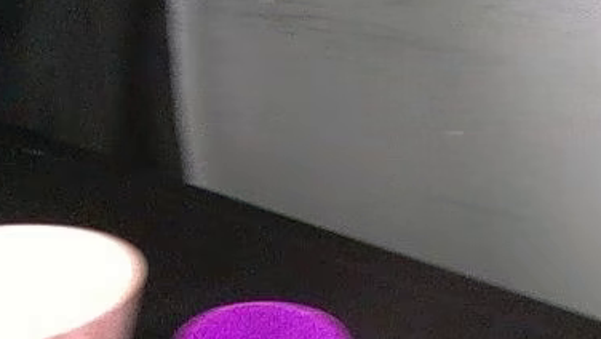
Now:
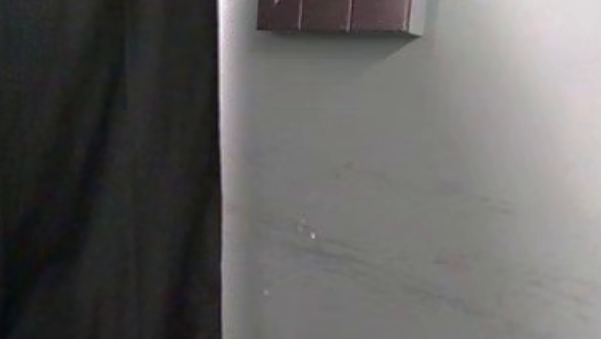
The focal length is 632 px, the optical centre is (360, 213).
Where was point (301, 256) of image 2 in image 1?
[255, 23]
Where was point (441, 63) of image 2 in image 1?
out of view
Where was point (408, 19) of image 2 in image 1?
out of view
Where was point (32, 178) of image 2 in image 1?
out of view
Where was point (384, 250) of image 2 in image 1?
[339, 0]
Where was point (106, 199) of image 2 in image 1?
out of view
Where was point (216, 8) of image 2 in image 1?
out of view
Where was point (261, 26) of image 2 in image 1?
out of view
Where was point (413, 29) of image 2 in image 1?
out of view
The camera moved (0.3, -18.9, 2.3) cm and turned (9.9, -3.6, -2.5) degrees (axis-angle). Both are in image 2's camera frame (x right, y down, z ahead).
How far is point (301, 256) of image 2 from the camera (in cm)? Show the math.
In image 1: (255, 23)
Lens distortion: small
Corrected for the turn = (255, 23) rotated by (-9.9, 3.6, 2.5) degrees = (304, 135)
Shift in y = 135 - 256 = -121 px
Pixels from centre = 135 - 213 = -78 px
Depth = (focal length * move down - pixels from centre * move ahead) / shift = (632 * (-18.9) - (-78) * 2.3) / (-121) = (-11944.8 - (-179.4)) / (-121) = -11765.4 / (-121) = 97.2 cm
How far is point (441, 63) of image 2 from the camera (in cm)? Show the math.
In image 1: out of view, so can't triangulate
Depth by eye ≈ 78.8 cm
